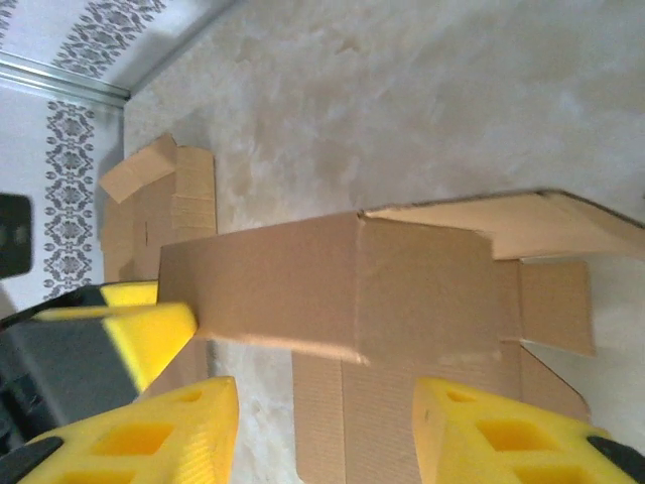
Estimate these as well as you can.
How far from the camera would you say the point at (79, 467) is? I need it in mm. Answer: About 57 millimetres.
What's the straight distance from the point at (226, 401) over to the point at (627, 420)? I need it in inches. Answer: ~8.5 inches
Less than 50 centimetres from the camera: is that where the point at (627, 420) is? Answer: yes
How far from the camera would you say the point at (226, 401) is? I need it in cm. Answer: 8.3 centimetres.
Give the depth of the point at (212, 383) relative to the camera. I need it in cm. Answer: It's about 8.4 centimetres away.
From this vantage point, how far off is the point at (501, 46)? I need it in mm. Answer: It's about 243 millimetres away.
